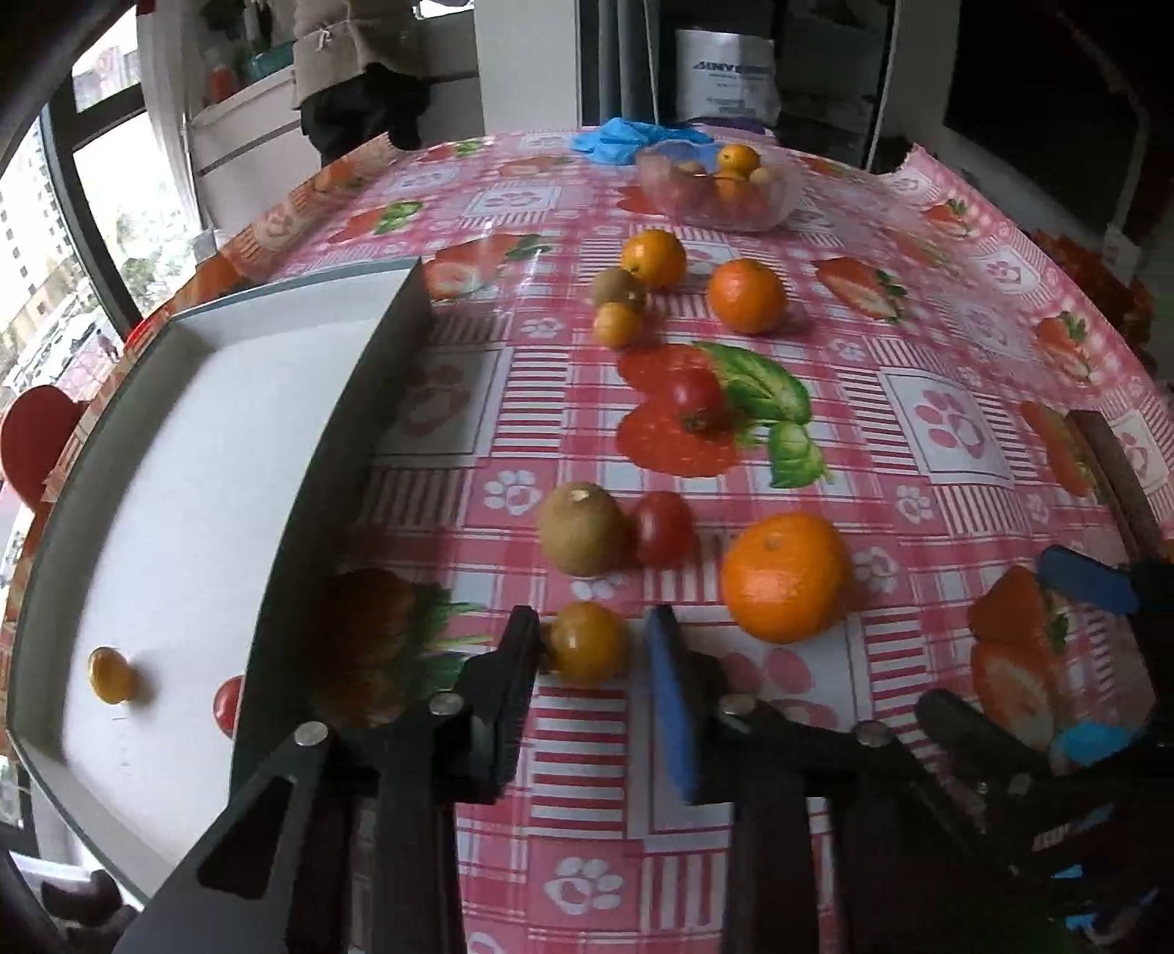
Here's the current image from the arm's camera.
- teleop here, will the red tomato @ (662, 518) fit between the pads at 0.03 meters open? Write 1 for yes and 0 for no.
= 1
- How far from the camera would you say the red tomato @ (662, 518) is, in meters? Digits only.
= 0.127
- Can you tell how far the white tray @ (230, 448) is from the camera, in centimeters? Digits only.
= 16.4
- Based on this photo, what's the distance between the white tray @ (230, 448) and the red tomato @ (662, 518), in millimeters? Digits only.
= 198
